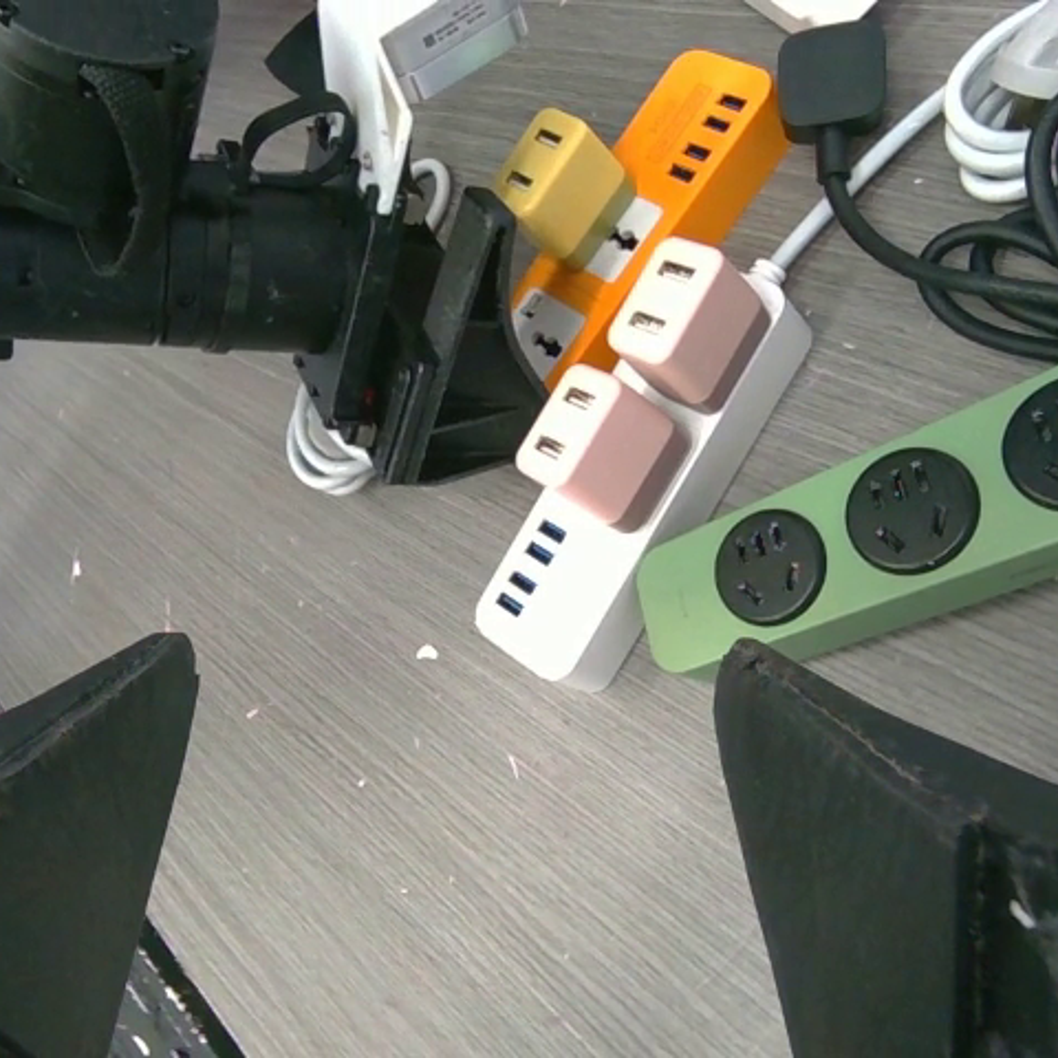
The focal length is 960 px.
Which side edge, right or left, would the orange power strip leave the frame through if it took the longest horizontal path out?
1) left 2) right
1) left

With 12 o'clock as straight ahead, which is closer to the direction of the orange power strip for a viewer at the camera looking where it looks: 3 o'clock or 9 o'clock?
1) 9 o'clock 2) 3 o'clock
2) 3 o'clock

